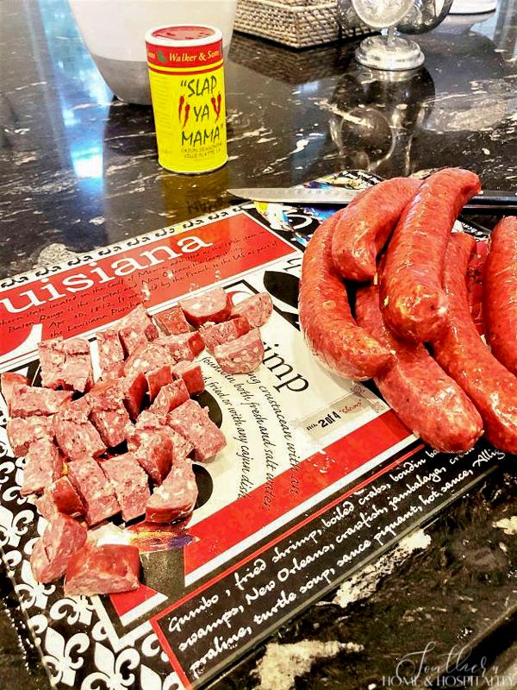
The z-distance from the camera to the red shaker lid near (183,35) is 73.7 cm.
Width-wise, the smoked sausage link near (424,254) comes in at 3.7 cm.
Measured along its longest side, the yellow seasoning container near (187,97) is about 13.1 cm.
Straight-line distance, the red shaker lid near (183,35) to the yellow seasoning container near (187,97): 5.1 cm.
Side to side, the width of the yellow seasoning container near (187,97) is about 6.2 cm.
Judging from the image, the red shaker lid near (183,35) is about 6.5 cm long.
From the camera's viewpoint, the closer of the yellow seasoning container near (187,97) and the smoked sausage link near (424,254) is the smoked sausage link.
